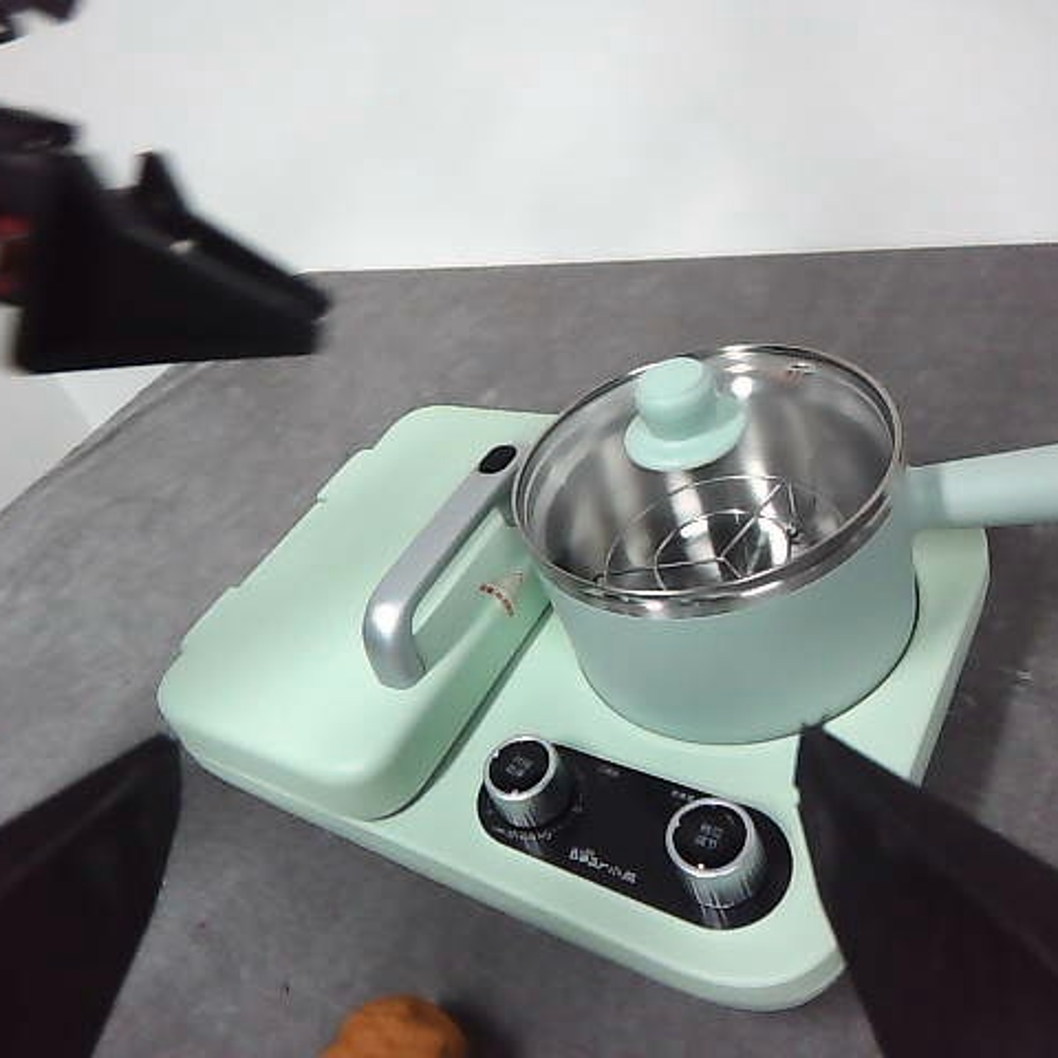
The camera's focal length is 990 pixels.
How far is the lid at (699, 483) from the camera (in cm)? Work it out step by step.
Physical span ~ 15.3 cm
Edges: (528, 541), (899, 417)
Span in the image = sqrt((899 - 528)**2 + (541 - 417)**2) = 391 px
Depth = focal length * physical span / span in the image = 990 * 15.3 / 391 = 38.7 cm
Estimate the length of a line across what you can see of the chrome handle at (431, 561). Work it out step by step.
Physical span ~ 11.4 cm
Edges: (377, 678), (476, 466)
Span in the image = sqrt((476 - 377)**2 + (678 - 466)**2) = 234 px
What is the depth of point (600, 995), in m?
0.406
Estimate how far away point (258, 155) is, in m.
1.020
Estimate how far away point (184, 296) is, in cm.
31.3
